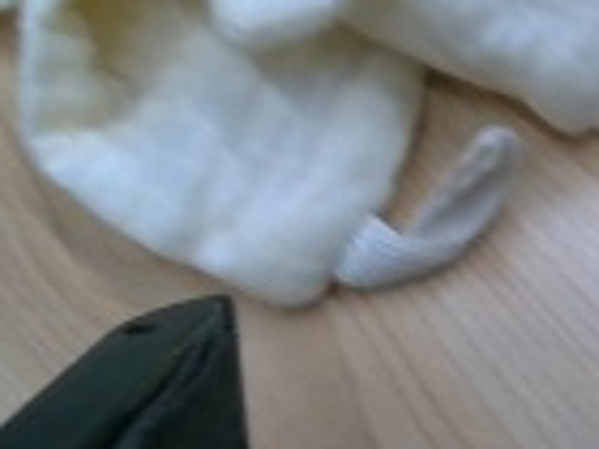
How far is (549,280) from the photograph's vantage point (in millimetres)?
128

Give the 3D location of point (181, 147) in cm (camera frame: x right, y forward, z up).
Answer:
(-1.6, 14.8, 1.1)

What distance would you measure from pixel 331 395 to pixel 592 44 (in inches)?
2.59

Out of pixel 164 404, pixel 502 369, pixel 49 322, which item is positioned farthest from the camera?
pixel 49 322

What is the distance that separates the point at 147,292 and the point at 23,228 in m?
0.025

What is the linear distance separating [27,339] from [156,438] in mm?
73

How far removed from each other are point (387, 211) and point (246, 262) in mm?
22

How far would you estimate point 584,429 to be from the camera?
0.115 m

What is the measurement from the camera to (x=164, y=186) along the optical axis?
0.145 meters

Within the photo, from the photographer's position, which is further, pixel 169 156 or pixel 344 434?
pixel 169 156

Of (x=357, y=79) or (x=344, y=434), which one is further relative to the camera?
(x=357, y=79)

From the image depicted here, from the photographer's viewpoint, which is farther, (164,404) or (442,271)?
(442,271)

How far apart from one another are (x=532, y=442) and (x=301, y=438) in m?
0.030

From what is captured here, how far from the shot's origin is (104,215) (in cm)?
14.7

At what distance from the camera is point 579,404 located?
0.117 meters

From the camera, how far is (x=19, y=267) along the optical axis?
0.151 meters

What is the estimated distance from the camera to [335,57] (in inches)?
5.84

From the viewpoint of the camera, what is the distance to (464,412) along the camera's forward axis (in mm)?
120

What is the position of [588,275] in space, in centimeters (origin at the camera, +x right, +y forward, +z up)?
(4.1, 12.7, -0.7)

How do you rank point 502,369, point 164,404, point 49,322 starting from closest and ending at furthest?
point 164,404 < point 502,369 < point 49,322

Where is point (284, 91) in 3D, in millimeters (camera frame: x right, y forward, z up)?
(-1, 148, 20)

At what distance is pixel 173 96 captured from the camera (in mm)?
152
